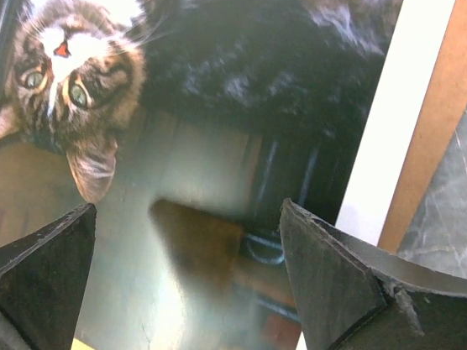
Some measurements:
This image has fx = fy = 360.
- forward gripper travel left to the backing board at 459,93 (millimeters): 24
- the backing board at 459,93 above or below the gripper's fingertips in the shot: above
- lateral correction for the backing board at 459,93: right
